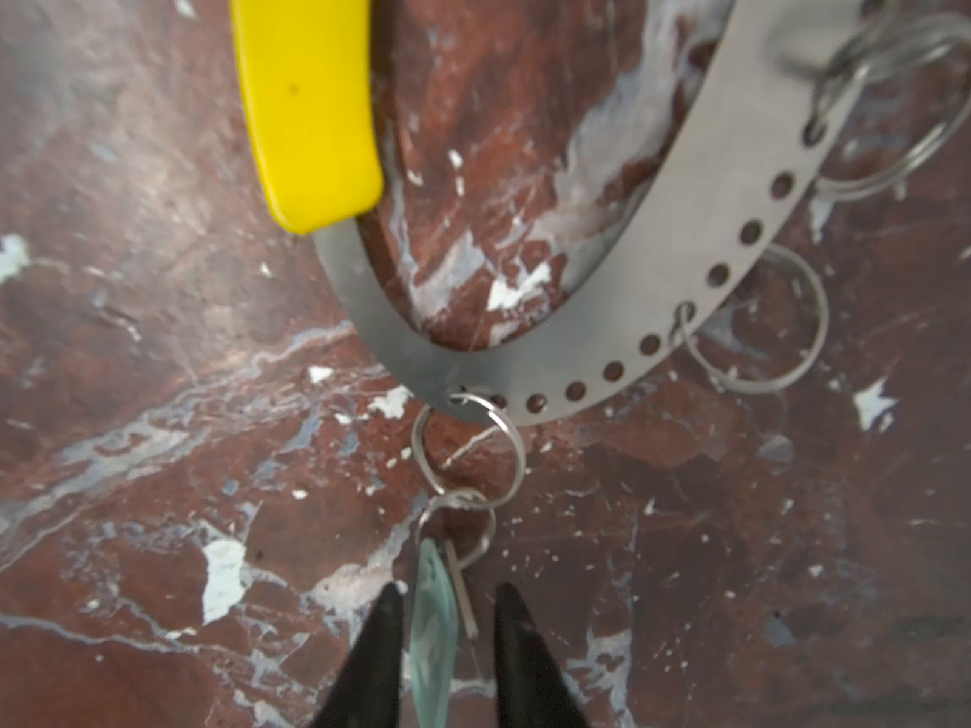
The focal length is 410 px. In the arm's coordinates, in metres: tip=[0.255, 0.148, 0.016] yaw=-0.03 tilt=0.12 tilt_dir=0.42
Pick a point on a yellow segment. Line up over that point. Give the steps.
Yellow segment: at (302, 41)
Going straight down, the gripper lands at: (437, 586)
Error right in the picture: about -0.017 m
Error up in the picture: about 0.100 m
Picture right, in the arm's axes = (cos(yaw), sin(yaw)) = (cos(-0.03), sin(-0.03)) = (1.000, -0.030)
Picture up, in the arm's axes = (-sin(yaw), cos(yaw)) = (0.030, 1.000)
Move = error right * picture right + error up * picture up = -0.017 * (1.000, -0.030) + 0.100 * (0.030, 1.000) = (-0.014, 0.101) m
New position = tip + move = (0.255, 0.148) + (-0.014, 0.101) = (0.241, 0.249) m
Distance to move = sqrt((-0.014)^2 + 0.101^2) = 0.102 m
Lined up already (within 0.02 m)? 0.102 >= 0.02, so no
